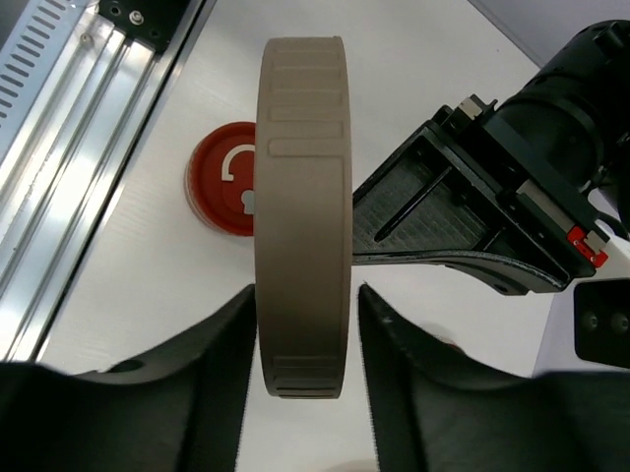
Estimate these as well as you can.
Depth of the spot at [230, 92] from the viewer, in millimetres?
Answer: 441mm.
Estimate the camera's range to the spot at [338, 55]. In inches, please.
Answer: I'd estimate 4.6in.
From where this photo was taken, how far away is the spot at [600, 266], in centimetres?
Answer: Looks like 17.9cm.
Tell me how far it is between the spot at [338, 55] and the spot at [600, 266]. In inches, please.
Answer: Best guess: 6.2in.
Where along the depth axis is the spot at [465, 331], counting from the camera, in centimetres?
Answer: Around 59.5cm.
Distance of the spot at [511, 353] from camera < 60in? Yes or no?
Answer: yes
